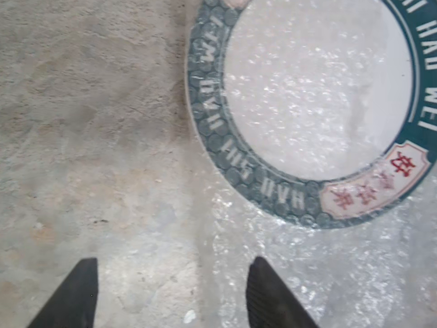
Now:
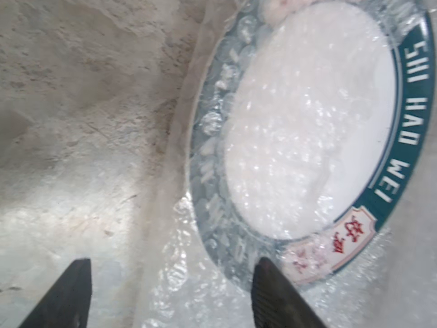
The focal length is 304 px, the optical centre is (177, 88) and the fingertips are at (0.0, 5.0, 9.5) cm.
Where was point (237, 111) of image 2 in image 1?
[233, 74]
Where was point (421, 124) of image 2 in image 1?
out of view
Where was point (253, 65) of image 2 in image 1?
[234, 38]
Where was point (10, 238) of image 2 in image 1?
[96, 185]
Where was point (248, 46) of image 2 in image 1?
[222, 27]
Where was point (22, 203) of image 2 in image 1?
[99, 162]
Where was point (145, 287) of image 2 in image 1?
[198, 226]
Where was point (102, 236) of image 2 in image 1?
[154, 184]
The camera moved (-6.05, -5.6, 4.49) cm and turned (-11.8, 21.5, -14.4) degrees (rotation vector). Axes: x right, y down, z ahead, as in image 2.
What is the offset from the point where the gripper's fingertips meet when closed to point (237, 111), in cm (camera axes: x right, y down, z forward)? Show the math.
Same point in image 1: (233, 74)
Lens distortion: small
Corrected for the turn = (233, 74) rotated by (11.8, -21.5, 14.4) degrees = (128, 10)
Parallax in x = 128 − 237 = -109 px
Pixels from centre = 128 − 177 = -49 px
Depth = (focal length × move right − pixels from centre × move ahead) ÷ parallax = (304 × (-6.05) − (-49) × 4.49) ÷ (-109) = (-1839.2 − (-220.01)) ÷ (-109) = -1619.19 ÷ (-109) = 14.9 cm
Right of the camera = (x − centre x) × depth ÷ focal length = (237 − 177) × 14.9 ÷ 304 = 2.9 cm
Down from the camera = (y − centre y) × depth ÷ focal length = (111 − 88) × 14.9 ÷ 304 = 1.1 cm
Offset = (right, down, depth) − fingertips = (2.9, 1.1, 14.9) − (0.0, 5.0, 9.5) = (2.9, -3.9, 5.4) cm
Is that point where the fingertips would close? no
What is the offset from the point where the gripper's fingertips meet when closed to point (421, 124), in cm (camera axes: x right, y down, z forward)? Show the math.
Same point in image 1: out of view, so can't triangulate
Estimated depth ≈ 21.1 cm
Right of the camera ≈ 17.0 cm
Down from the camera ≈ 2.3 cm
Offset = (right, down, depth) − fingertips = (17.0, 2.3, 21.1) − (0.0, 5.0, 9.5) = (17.0, -2.7, 11.6) cm
Is that point where the fingertips would close? no
